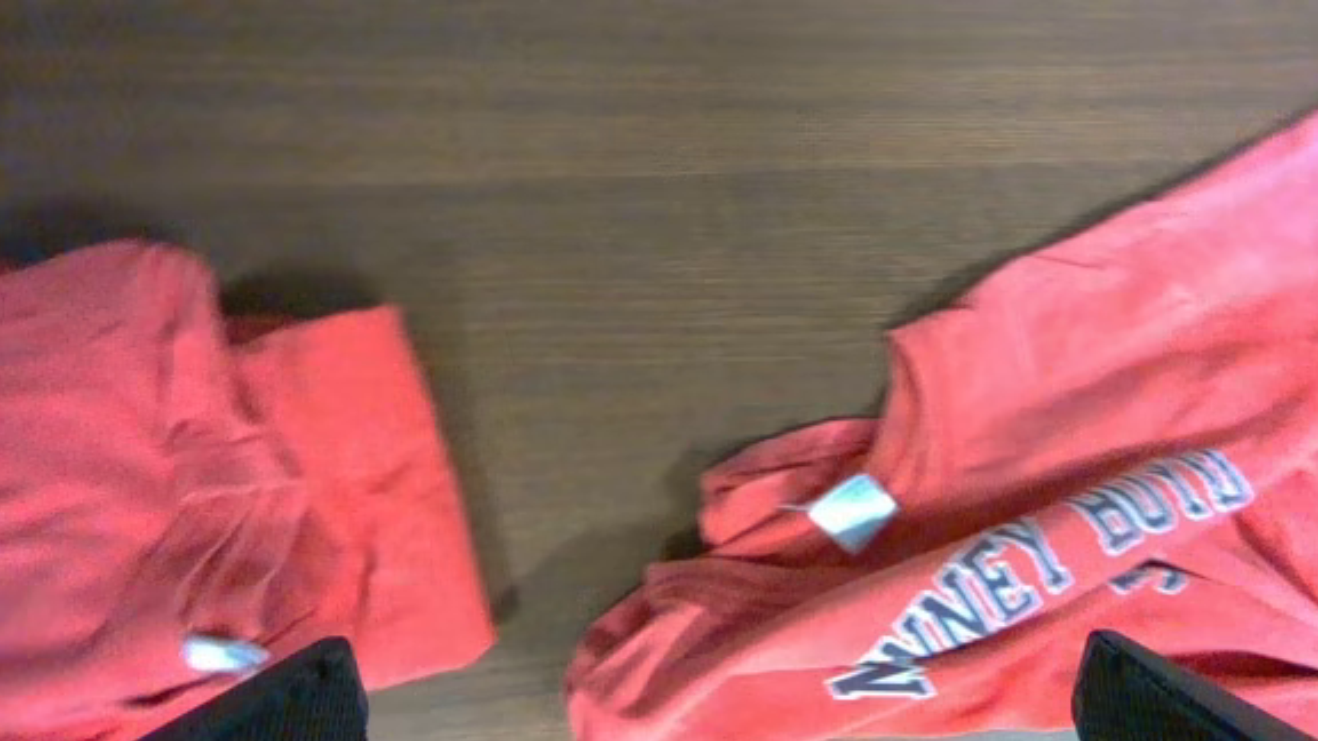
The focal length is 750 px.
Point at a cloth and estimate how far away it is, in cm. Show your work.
Location: (227, 492)
Endpoints: (120, 244), (224, 637)
Size in pixels = sqrt((224 - 120)**2 + (637 - 244)**2) = 407 px
Actual size ~ 18.0 cm
Distance = focal length * actual size / size in pixels = 750 * 18.0 / 407 = 33.2 cm
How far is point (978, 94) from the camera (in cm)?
42.8
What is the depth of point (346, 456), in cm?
33.4
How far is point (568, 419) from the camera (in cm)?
38.3
